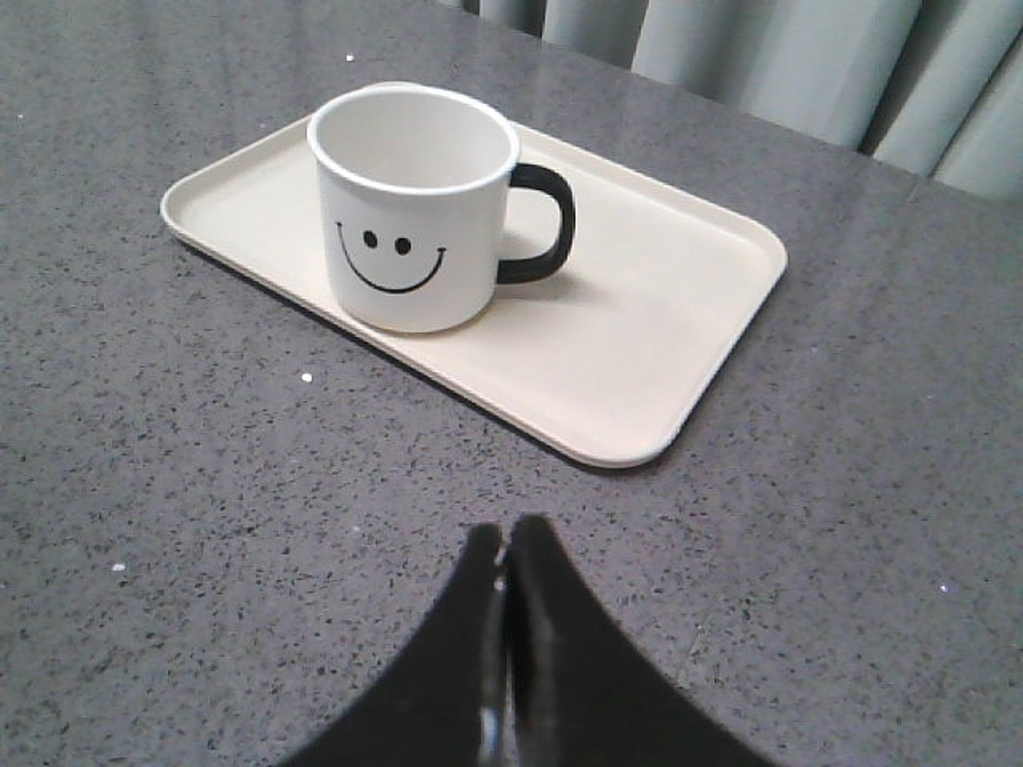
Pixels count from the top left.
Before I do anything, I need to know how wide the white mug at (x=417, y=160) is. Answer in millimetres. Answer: 113 millimetres.
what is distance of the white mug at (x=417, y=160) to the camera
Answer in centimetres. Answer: 40.4 centimetres.
